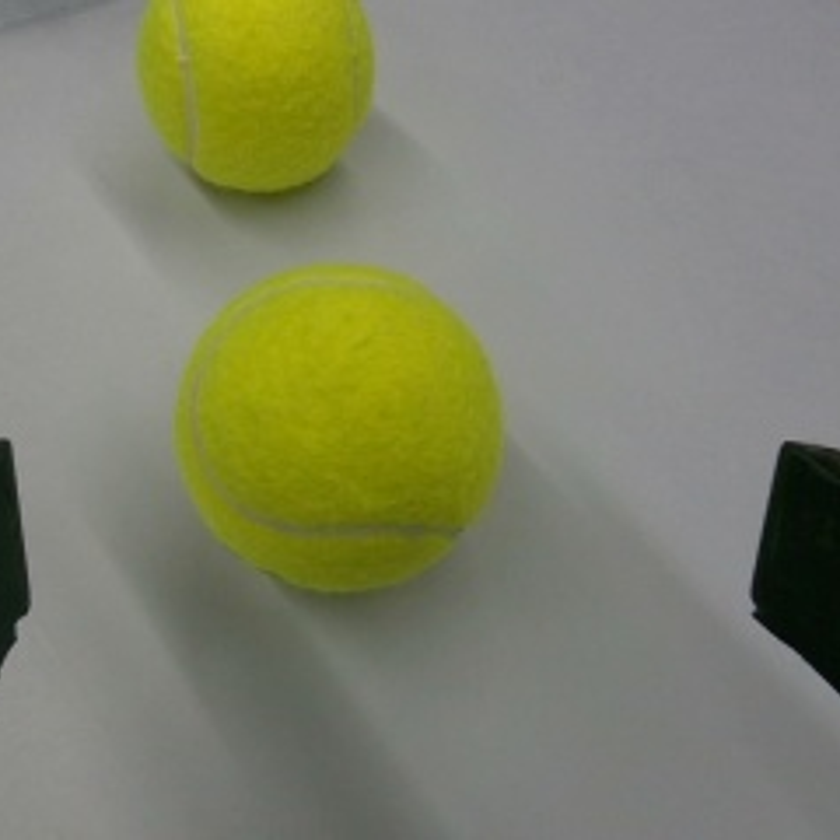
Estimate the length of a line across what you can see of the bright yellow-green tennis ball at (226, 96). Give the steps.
Real size ≈ 6.1 cm
Endpoints: (145, 96), (369, 96)
Size in pixels = 369 - 145 = 224 px
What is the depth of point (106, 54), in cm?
26.8
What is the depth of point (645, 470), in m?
0.20
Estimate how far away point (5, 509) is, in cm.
8.3
